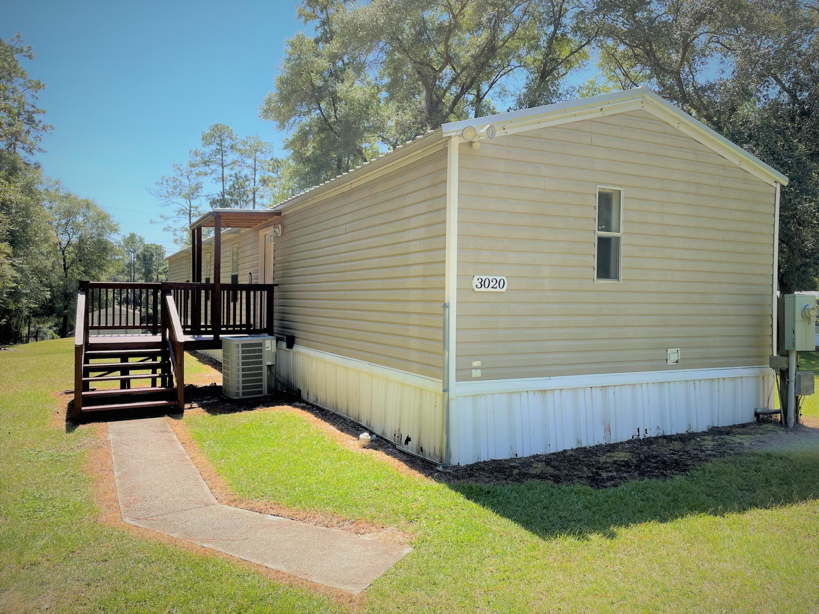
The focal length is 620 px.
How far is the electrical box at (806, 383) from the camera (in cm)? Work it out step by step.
Edge pixels: (804, 370), (804, 395)
Physical size: about 30.6 cm
Size in the image = 395 - 370 = 25 px
Depth = focal length * physical size / size in the image = 620 * 30.6 / 25 = 758.9 cm
